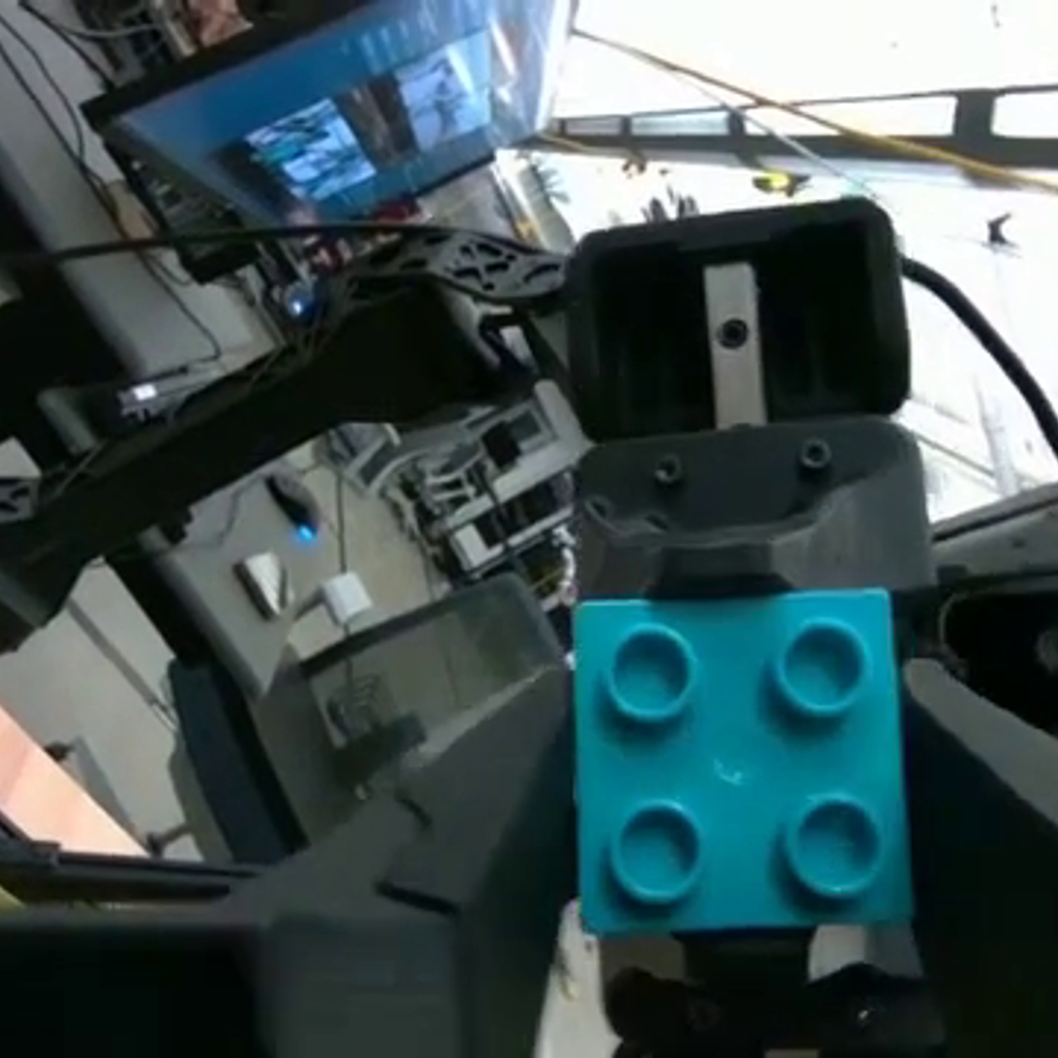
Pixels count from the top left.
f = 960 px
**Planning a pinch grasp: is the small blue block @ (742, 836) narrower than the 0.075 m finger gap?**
Yes

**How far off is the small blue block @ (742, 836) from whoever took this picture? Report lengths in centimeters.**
9.0

